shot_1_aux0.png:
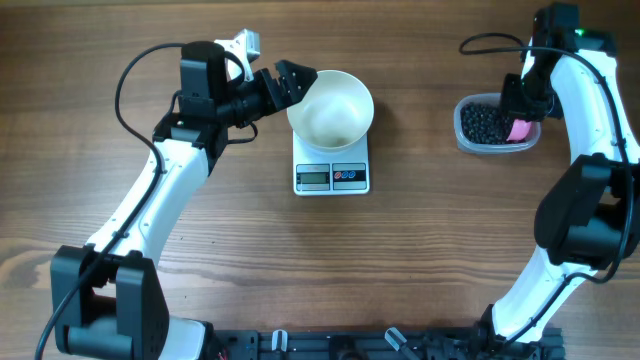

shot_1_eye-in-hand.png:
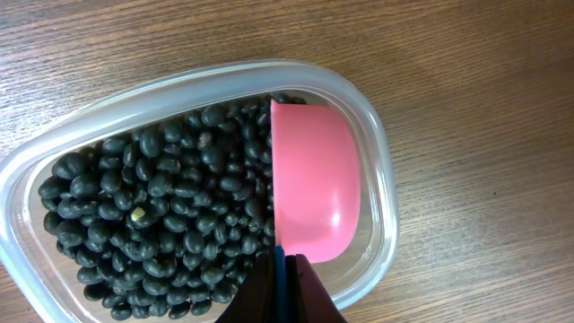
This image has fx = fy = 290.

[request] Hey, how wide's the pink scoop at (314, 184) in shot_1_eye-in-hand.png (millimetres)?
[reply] 35
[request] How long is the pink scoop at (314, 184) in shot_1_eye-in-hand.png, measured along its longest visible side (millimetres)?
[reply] 66
